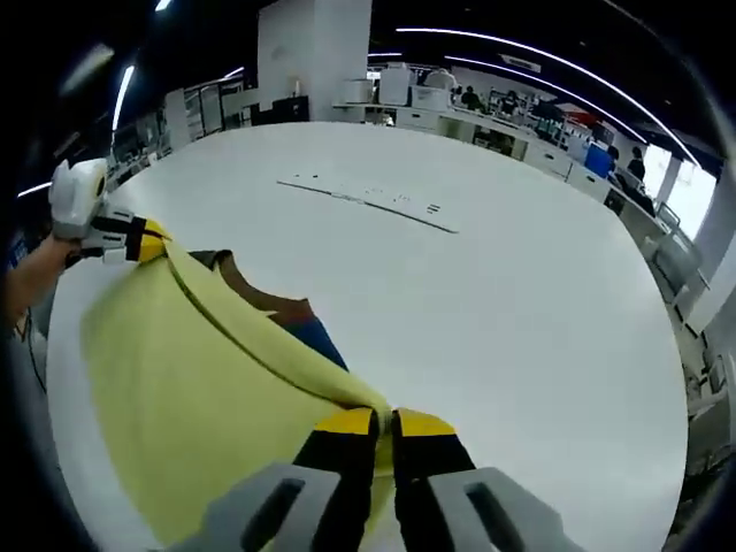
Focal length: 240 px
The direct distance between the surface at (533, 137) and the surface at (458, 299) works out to 259.5 cm.
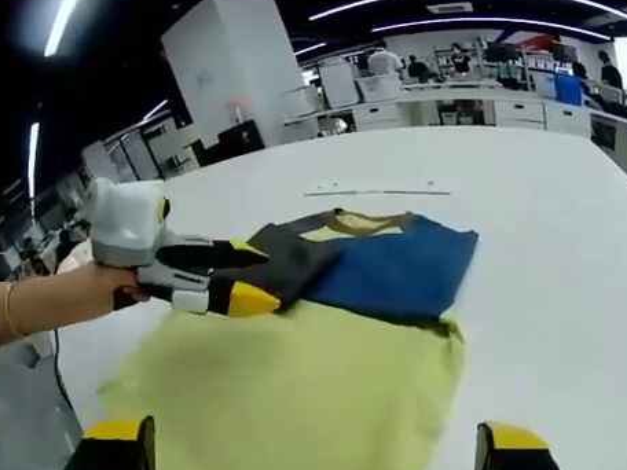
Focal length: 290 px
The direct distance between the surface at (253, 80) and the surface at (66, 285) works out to 282.6 cm.
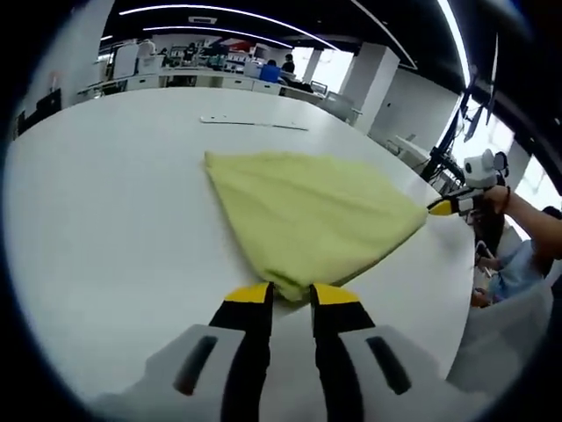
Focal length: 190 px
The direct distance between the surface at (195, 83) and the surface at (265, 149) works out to 464.6 cm.
